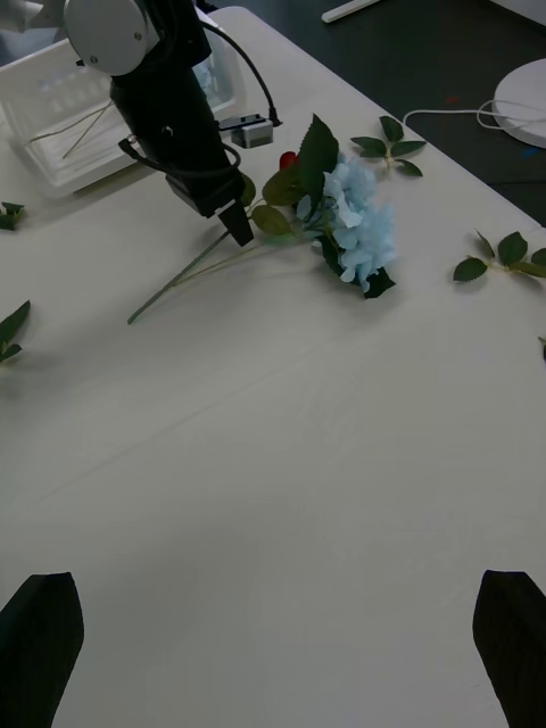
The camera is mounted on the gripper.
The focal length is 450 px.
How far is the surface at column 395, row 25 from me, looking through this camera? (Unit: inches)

Estimated at 89.1 in.

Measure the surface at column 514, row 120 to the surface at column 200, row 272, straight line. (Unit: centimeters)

170.5 cm or so.

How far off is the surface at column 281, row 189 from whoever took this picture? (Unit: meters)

Depth: 0.589 m.

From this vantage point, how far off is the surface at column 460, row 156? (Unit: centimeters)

It's 171.3 cm away.

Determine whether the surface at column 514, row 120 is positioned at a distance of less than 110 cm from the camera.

no

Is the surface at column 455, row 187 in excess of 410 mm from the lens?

yes

